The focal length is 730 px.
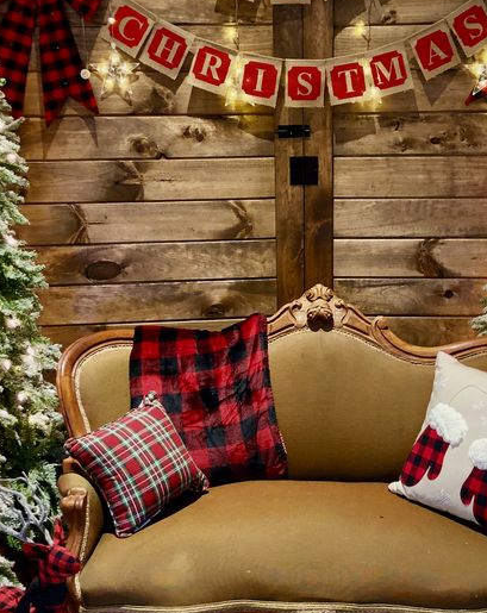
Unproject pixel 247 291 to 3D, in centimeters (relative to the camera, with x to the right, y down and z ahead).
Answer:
(2, -7, 324)

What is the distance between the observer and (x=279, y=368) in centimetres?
259

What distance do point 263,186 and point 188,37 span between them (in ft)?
2.23

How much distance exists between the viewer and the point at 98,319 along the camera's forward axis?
10.8 feet

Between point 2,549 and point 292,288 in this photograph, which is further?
point 292,288

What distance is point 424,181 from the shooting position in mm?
3075

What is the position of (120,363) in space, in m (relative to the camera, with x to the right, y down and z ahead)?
(-0.42, 0.20, 2.59)

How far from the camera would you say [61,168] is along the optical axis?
3154mm

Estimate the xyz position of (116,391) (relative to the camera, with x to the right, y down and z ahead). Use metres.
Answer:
(-0.43, 0.29, 2.55)

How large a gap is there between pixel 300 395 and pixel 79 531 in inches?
33.2

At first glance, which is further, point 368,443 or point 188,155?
point 188,155

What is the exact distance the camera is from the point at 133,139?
3120mm

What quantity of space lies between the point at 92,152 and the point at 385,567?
6.70ft

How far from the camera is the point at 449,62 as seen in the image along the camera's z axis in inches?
115

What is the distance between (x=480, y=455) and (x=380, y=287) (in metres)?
1.13

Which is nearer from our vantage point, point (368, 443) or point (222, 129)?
point (368, 443)

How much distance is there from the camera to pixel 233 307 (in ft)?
10.7

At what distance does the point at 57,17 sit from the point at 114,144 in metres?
0.55

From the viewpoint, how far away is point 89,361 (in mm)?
2572

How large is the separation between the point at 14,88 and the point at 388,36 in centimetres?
156

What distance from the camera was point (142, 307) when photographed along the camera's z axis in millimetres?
3262
